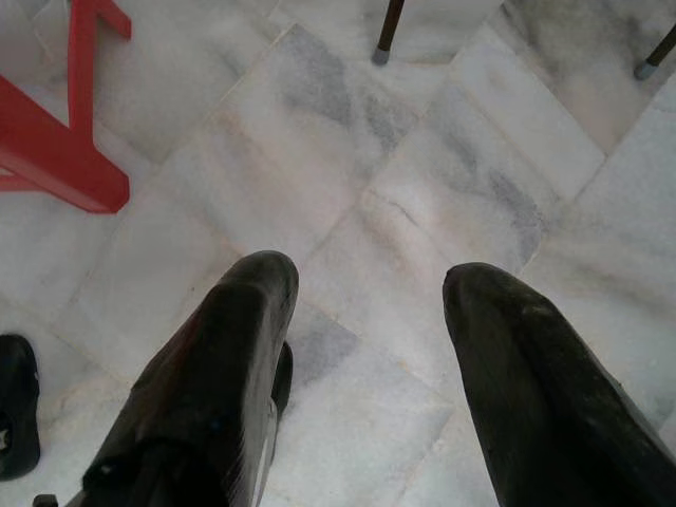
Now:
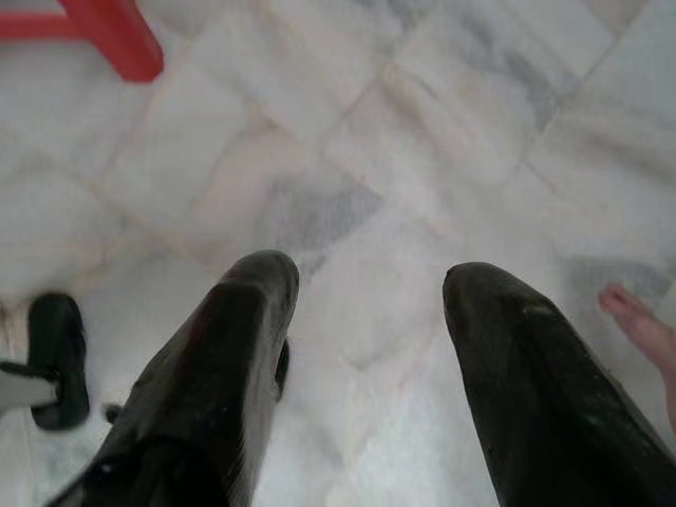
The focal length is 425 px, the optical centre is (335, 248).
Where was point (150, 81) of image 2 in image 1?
[114, 213]
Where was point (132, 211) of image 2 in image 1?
[93, 355]
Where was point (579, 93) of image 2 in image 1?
[567, 217]
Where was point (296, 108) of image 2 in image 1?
[268, 240]
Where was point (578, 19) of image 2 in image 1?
[567, 135]
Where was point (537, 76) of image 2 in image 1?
[523, 199]
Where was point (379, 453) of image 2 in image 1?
out of view
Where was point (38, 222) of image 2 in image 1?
out of view
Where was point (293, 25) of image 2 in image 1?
[266, 149]
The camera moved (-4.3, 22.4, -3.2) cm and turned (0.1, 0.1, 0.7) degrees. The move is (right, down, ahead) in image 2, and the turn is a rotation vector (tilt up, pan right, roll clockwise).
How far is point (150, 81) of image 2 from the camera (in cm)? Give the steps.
Same point in image 1: (114, 213)
Lens distortion: small
With the camera's turn undone = (114, 213) rotated by (-0.1, -0.1, -0.7) degrees = (113, 216)
Shift in y = 216 − 81 = 135 px
Pixels from centre = 216 − 248 = -32 px
Depth = (focal length × move down − pixels from centre × move ahead) ÷ shift = (425 × 22.4 − (-32) × (-3.2)) ÷ 135 = (9520 − 102.4) ÷ 135 = 9417.6 ÷ 135 = 69.8 cm
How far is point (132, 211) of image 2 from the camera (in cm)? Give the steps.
Same point in image 1: (93, 355)
Lens distortion: small
With the camera's turn undone = (93, 355) rotated by (-0.1, -0.1, -0.7) degrees = (93, 359)
Shift in y = 359 − 211 = 148 px
Pixels from centre = 359 − 248 = 111 px
Depth = (focal length × move down − pixels from centre × move ahead) ÷ shift = (425 × 22.4 − 111 × (-3.2)) ÷ 148 = (9520 − (-355.2)) ÷ 148 = 9875.2 ÷ 148 = 66.7 cm
